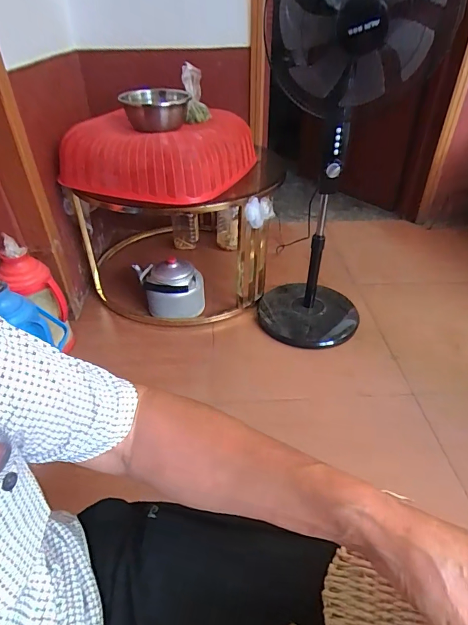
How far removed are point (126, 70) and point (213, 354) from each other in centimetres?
98.8

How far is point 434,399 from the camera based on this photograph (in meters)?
1.17

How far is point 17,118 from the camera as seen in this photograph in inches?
37.66

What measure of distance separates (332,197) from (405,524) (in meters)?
2.06

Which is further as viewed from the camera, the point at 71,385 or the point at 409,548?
the point at 71,385

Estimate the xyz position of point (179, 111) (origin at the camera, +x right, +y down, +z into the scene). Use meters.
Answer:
(-0.155, -0.571, 1.105)

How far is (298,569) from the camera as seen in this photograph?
14.89 inches

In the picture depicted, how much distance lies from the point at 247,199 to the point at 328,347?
552mm

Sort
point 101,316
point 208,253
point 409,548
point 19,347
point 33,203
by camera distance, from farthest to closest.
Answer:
1. point 208,253
2. point 101,316
3. point 33,203
4. point 19,347
5. point 409,548

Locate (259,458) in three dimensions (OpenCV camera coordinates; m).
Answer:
(0.021, 0.121, 0.323)

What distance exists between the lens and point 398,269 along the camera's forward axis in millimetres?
1685

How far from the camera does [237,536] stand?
0.40 m

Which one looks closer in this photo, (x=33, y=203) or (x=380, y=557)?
(x=380, y=557)

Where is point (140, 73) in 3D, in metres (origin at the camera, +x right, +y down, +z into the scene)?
(-0.309, -0.783, 1.277)

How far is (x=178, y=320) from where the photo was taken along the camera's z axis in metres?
1.34

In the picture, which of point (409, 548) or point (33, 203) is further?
point (33, 203)

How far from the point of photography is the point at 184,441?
33.9cm

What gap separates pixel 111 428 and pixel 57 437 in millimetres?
46

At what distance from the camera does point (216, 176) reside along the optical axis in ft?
3.77

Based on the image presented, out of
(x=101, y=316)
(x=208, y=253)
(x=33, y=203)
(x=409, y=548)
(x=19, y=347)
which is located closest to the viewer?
(x=409, y=548)

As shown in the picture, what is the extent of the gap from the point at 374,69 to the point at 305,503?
88.8cm

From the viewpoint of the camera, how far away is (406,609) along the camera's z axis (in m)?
0.31

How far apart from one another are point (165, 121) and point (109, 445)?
1.03 m
